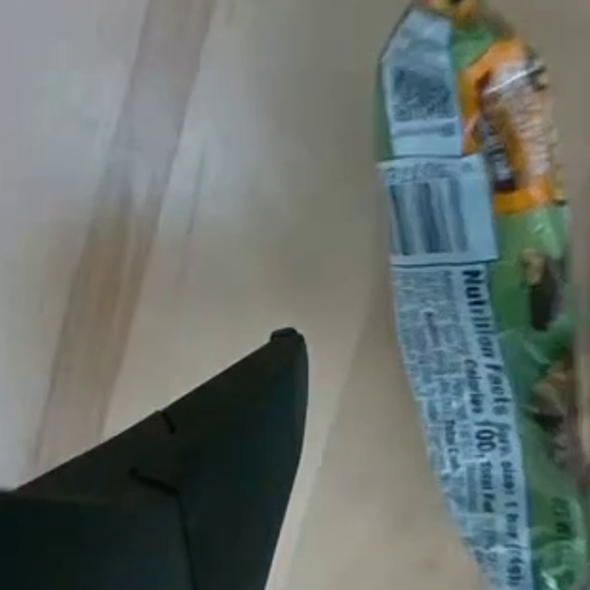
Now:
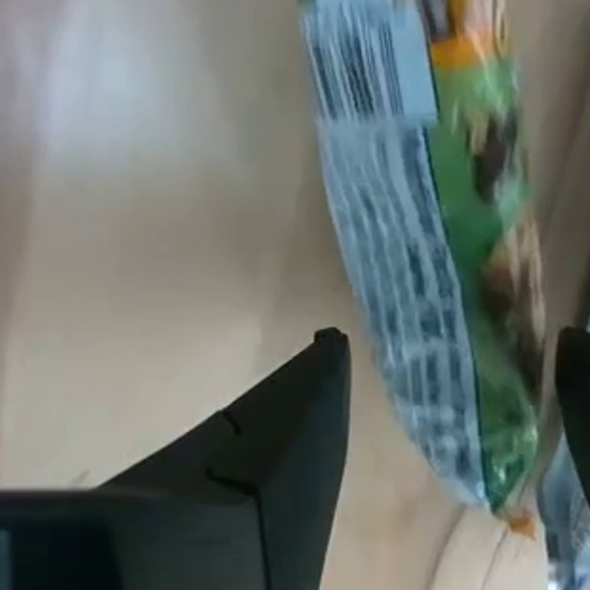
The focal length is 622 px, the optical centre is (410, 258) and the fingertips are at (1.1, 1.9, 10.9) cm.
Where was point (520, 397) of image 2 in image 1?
[570, 507]
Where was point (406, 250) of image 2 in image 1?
[465, 367]
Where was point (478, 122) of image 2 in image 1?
[534, 258]
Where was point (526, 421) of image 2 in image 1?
[575, 532]
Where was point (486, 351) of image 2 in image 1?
[537, 463]
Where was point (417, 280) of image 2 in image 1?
[474, 395]
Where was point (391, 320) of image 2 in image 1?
[448, 431]
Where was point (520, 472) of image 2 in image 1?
[570, 584]
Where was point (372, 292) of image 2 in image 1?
[431, 403]
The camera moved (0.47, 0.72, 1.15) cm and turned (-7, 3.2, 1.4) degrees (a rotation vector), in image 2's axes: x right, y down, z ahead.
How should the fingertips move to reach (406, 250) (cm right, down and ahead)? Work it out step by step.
In image 1: (465, 367)
Lens distortion: small
With the camera's turn undone = (465, 367) rotated by (7, -3.2, -1.4) degrees = (431, 289)
Parallax in y = 289 - 250 = 39 px
Pixels from centre = 289 - 258 = 31 px
Depth = (focal length * move down - pixels from centre * move ahead) / parallax = (622 * 0.72 - 31 * 1.15) / 39 = (447.84 - 35.65) / 39 = 412.19 / 39 = 10.6 cm
Right of the camera = (x - centre x) * depth / focal length = (406 - 410) * 10.6 / 622 = -0.1 cm
Down from the camera = (y - centre y) * depth / focal length = (250 - 258) * 10.6 / 622 = -0.1 cm
From the fingertips = (right, down, depth) - fingertips = (-0.1, -0.1, 10.6) - (1.1, 1.9, 10.9) = (-1.2, -2.0, -0.3) cm
Is that point where the fingertips would close? no
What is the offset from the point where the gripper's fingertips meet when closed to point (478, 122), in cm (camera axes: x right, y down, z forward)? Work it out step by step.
In image 1: (534, 258)
Lens distortion: small
With the camera's turn undone = (534, 258) rotated by (7, -3.2, -1.4) degrees = (498, 179)
Parallax in y = 179 - 122 = 57 px
Pixels from centre = 179 - 258 = -79 px
Depth = (focal length * move down - pixels from centre * move ahead) / parallax = (622 * 0.72 - (-79) * 1.15) / 57 = (447.84 - (-90.85)) / 57 = 538.69 / 57 = 9.5 cm
Right of the camera = (x - centre x) * depth / focal length = (478 - 410) * 9.5 / 622 = 1.0 cm
Down from the camera = (y - centre y) * depth / focal length = (122 - 258) * 9.5 / 622 = -2.1 cm
From the fingertips = (right, down, depth) - fingertips = (1.0, -2.1, 9.5) - (1.1, 1.9, 10.9) = (-0.1, -4.0, -1.4) cm
Is that point where the fingertips would close? no
